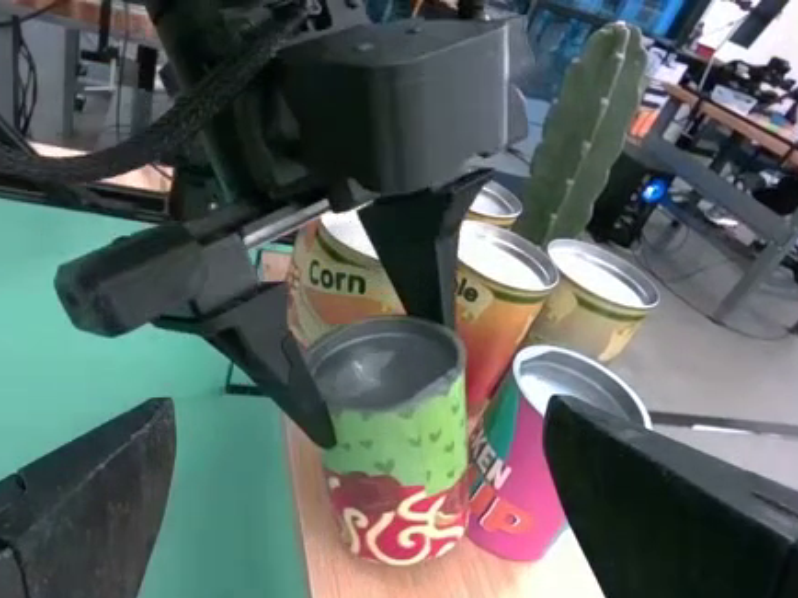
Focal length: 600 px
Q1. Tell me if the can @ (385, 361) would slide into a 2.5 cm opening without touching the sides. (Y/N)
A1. N

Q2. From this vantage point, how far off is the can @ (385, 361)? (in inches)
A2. roughly 9.7 in

